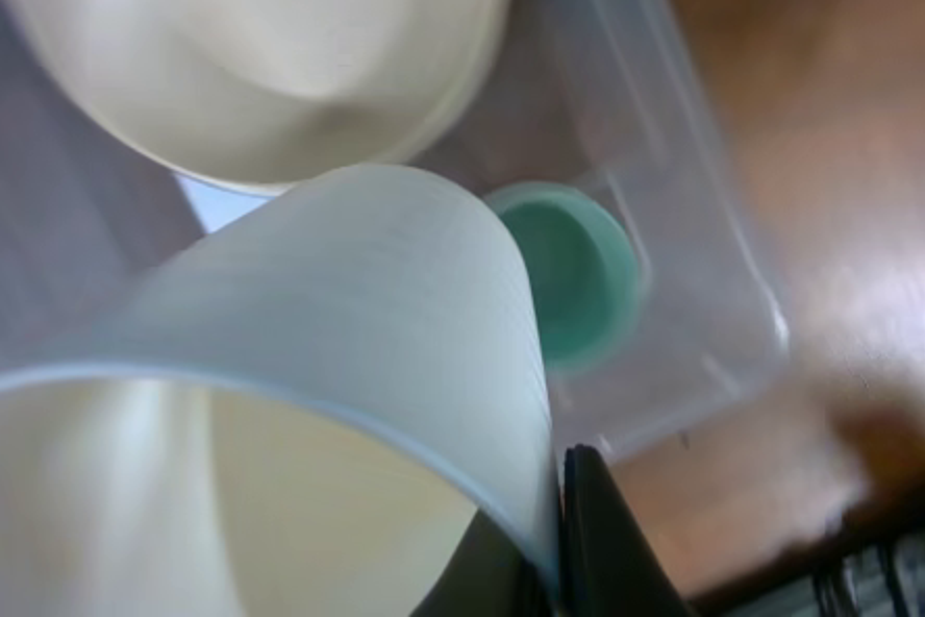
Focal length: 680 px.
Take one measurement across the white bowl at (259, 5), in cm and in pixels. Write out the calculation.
Real span ≈ 19.9 cm
Edge pixels: (21, 30), (501, 30)
Span in pixels = 501 − 21 = 480 px
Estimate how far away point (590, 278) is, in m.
0.386
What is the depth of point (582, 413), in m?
0.403
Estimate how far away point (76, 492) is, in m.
0.100
